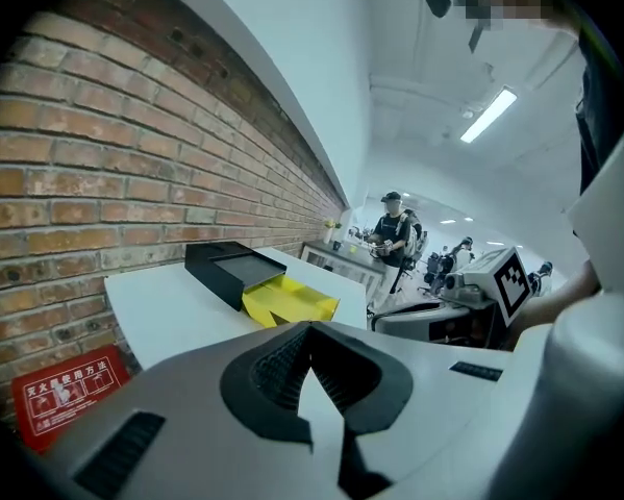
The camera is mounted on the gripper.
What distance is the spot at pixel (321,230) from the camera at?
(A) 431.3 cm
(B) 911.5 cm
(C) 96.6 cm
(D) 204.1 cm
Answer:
(D)
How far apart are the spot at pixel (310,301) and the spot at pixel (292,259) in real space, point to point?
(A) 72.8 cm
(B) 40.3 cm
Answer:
(B)
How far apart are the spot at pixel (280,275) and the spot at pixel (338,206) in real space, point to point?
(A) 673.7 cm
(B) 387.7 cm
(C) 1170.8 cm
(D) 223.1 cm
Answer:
(D)
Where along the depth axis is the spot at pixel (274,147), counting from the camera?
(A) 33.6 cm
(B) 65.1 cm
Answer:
(B)
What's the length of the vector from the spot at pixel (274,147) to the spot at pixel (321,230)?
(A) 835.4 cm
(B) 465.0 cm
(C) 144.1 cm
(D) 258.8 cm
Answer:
(C)
